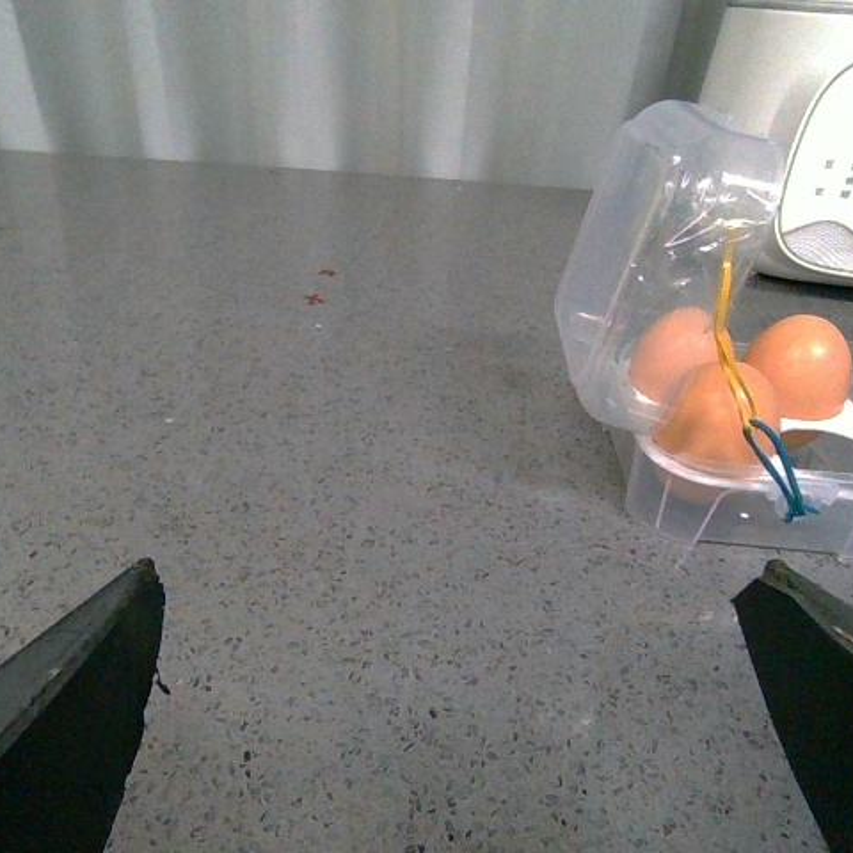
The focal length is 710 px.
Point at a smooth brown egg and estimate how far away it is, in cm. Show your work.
Location: (802, 354)
Edge pixels: (776, 324), (839, 412)
Size in the image = sqrt((839 - 776)**2 + (412 - 324)**2) = 108 px
True size ~ 4.3 cm
Distance = focal length * true size / size in the image = 710 * 4.3 / 108 = 28.3 cm
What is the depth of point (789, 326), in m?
0.284
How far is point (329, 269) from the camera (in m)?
0.486
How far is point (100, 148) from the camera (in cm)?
73.5
